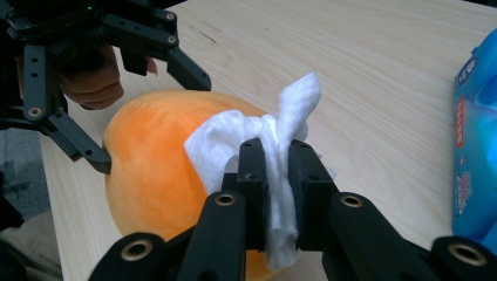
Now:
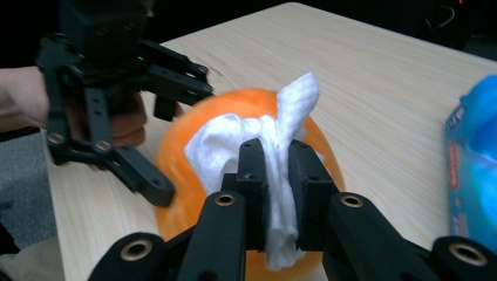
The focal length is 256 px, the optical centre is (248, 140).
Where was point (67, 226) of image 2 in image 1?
[59, 197]
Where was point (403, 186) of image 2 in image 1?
[405, 148]
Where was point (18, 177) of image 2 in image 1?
[31, 159]
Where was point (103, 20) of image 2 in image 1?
out of view
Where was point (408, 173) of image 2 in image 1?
[410, 135]
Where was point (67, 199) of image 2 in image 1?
[59, 171]
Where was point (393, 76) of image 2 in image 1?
[399, 34]
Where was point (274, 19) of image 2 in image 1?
out of view
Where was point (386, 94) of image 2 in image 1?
[390, 53]
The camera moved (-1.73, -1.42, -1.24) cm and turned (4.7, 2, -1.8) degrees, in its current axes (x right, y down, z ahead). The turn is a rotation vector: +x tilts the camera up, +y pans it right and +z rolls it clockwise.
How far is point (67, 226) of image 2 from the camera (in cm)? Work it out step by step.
Match in image 1: (59, 197)
Lens distortion: small
With the camera's turn undone = (59, 197) rotated by (-4.7, -2, 1.8) degrees = (38, 215)
Parallax in x = 38 - 67 = -29 px
Pixels from centre = 38 - 248 = -210 px
Depth = (focal length * move right - pixels from centre * move ahead) / parallax = (256 * (-1.73) - (-210) * (-1.24)) / (-29) = (-442.88 - 260.4) / (-29) = -703.28 / (-29) = 24.3 cm
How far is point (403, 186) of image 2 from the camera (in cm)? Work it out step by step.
Match in image 1: (405, 148)
Lens distortion: small
With the camera's turn undone = (405, 148) rotated by (-4.7, -2, 1.8) degrees = (393, 173)
Parallax in y = 173 - 186 = -13 px
Pixels from centre = 173 - 140 = 33 px
Depth = (focal length * move down - pixels from centre * move ahead) / parallax = (256 * (-1.42) - 33 * (-1.24)) / (-13) = (-363.52 - (-40.92)) / (-13) = -322.6 / (-13) = 24.8 cm
